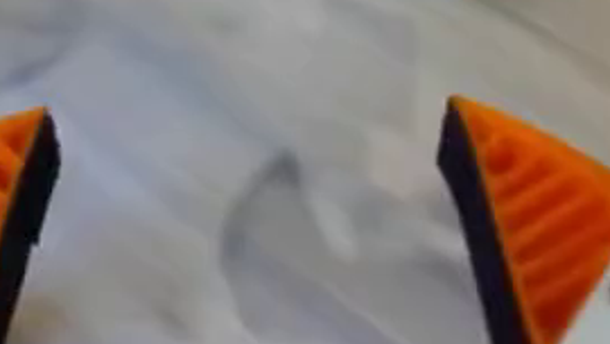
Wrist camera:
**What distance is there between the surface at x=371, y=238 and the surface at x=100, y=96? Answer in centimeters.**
about 14.9 cm

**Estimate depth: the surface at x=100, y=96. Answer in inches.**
about 15.9 in

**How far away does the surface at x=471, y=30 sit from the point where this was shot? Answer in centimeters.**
about 38.2 cm

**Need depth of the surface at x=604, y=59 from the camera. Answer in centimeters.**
about 37.5 cm

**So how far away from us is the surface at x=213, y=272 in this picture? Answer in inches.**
about 15.8 in

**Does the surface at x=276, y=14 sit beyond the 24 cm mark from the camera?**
yes

